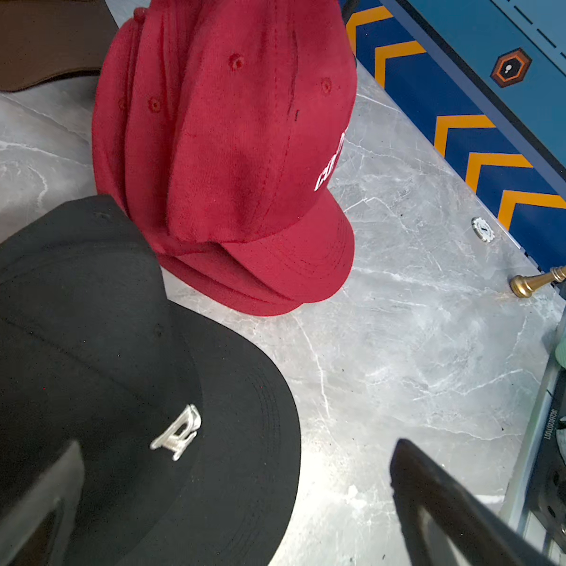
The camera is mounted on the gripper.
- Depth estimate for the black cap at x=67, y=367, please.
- approximately 12.4 centimetres
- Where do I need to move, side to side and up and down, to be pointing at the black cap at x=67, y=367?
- 6.7 centimetres left / 0.3 centimetres up
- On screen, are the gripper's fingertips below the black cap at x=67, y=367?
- yes
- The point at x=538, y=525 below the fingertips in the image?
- yes
